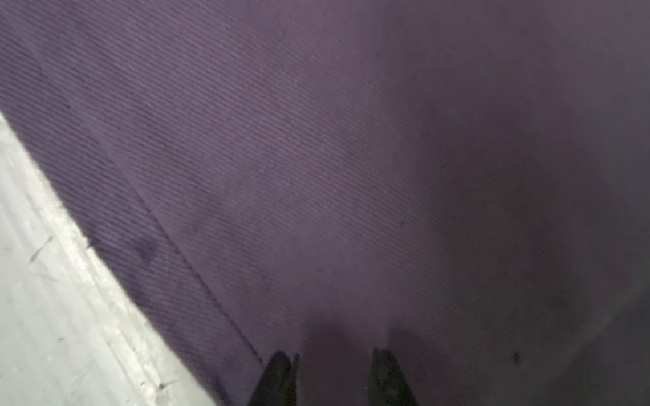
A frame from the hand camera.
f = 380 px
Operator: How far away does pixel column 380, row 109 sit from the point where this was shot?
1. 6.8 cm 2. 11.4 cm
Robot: 2
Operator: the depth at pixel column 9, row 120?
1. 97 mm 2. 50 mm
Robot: 1
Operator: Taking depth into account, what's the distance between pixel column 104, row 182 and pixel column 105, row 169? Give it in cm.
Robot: 0.3 cm
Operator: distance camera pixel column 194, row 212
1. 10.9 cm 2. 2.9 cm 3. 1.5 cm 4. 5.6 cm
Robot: 1
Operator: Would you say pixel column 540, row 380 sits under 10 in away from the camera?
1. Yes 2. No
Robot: 1
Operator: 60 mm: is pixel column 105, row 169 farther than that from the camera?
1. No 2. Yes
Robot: 2
